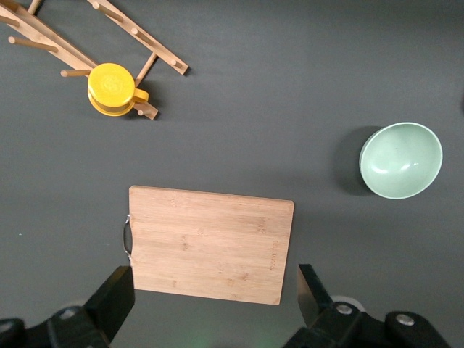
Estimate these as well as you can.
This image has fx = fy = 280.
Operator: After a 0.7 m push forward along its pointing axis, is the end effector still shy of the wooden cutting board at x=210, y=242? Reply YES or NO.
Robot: NO
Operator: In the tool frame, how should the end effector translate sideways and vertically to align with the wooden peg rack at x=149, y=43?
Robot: 0.130 m left, 0.256 m up
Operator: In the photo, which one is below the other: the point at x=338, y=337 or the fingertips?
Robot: the point at x=338, y=337
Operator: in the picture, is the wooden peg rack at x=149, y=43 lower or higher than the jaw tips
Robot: higher
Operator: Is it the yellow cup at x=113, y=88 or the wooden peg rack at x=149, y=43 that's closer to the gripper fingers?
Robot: the yellow cup
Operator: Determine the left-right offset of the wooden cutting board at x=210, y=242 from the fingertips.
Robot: 0.039 m left
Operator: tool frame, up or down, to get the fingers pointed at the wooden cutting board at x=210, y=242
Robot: down
